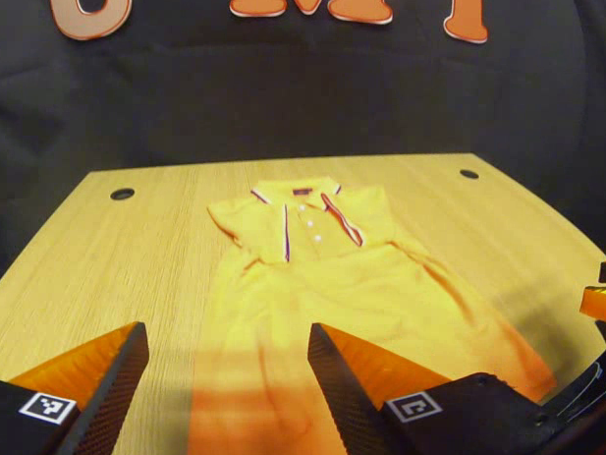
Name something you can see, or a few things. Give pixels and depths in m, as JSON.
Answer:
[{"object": "shirt", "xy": [325, 298], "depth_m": 0.320}]

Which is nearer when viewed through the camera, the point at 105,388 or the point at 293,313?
the point at 105,388

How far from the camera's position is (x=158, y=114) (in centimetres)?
58.0

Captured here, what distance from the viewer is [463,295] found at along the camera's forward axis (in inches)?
12.20

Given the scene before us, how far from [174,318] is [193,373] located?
75mm

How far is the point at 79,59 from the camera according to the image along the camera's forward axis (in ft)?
1.460

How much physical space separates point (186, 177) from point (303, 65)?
368 millimetres

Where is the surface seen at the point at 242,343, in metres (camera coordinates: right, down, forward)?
(-0.049, 0.121, 0.265)

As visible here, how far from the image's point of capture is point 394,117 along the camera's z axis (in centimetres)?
69.7

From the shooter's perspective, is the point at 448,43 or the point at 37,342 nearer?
the point at 37,342

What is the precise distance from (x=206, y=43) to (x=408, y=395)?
26.48 inches

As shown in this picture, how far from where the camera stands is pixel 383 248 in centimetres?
39.0

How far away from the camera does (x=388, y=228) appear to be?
434 millimetres

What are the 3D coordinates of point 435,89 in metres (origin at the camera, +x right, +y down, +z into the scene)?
(0.339, -0.350, 0.641)

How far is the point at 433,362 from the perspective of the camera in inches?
9.55

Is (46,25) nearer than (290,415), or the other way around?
(290,415)

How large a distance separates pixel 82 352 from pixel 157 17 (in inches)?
26.17

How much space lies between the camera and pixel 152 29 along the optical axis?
17.99 inches
